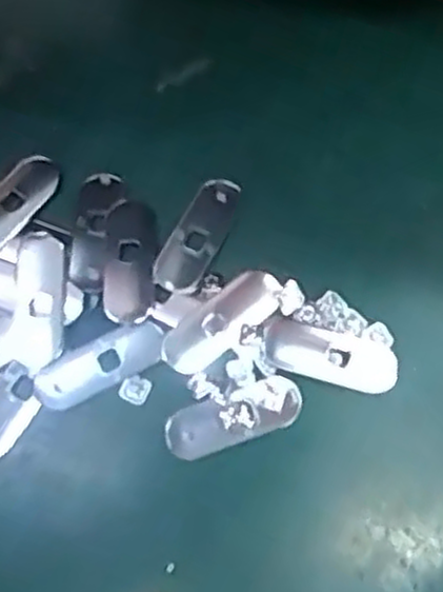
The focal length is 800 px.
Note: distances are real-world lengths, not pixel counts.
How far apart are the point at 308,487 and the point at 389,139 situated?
0.464ft

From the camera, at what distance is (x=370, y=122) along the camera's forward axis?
1.062 ft

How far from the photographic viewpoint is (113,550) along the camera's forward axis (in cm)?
29.4

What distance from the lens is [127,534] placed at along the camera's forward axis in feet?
0.96

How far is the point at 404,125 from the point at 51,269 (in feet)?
0.51

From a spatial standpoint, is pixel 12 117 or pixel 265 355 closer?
pixel 265 355

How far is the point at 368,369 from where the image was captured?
0.978 ft

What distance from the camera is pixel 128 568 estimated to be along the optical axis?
29.2 cm

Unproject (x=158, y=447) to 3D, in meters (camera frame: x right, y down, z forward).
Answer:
(-0.022, 0.054, 0.299)

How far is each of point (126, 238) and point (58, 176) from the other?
41 mm

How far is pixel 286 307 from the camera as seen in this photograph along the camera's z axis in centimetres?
31.1

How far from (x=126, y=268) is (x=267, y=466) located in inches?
3.64

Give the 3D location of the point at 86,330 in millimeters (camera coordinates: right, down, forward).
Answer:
(-51, 13, 311)

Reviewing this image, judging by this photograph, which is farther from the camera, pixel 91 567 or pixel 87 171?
pixel 87 171

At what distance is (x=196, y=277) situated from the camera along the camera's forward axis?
0.31 meters

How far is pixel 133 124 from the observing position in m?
0.34

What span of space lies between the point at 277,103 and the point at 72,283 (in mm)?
110

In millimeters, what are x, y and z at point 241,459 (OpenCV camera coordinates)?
(8, 59, 297)

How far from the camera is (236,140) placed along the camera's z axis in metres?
0.33

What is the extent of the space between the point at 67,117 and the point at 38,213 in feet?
0.15
